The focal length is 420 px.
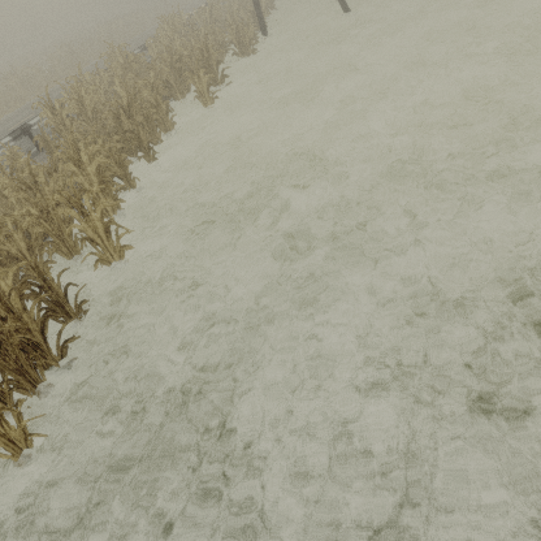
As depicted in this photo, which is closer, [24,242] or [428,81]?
[24,242]

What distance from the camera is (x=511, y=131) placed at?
6956 millimetres

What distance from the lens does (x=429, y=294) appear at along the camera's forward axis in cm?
494

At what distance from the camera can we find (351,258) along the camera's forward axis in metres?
5.79

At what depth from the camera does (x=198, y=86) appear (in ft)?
38.1

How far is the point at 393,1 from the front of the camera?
1730cm

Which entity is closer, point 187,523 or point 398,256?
point 187,523

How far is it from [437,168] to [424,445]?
4.64m

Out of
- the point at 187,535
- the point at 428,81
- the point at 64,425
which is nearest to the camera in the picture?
the point at 187,535

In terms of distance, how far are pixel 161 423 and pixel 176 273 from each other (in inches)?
102

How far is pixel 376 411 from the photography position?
4.12 metres

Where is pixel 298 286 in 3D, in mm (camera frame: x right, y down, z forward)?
(378, 189, 5677)

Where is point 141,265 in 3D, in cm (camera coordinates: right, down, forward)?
(-222, -11, 718)

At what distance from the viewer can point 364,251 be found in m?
5.81

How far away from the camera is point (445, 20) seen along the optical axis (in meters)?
12.9

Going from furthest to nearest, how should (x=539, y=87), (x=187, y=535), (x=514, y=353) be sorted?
(x=539, y=87), (x=514, y=353), (x=187, y=535)

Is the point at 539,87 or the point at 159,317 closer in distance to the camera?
the point at 159,317

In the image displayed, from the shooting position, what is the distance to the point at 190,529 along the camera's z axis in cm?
385

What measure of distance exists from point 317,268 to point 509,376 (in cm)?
261

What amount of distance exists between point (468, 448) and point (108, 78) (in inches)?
594

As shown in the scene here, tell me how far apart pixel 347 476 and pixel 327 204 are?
14.0ft

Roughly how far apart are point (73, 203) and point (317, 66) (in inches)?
397

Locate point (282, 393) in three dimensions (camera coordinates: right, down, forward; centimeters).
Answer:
(13, 126, 456)
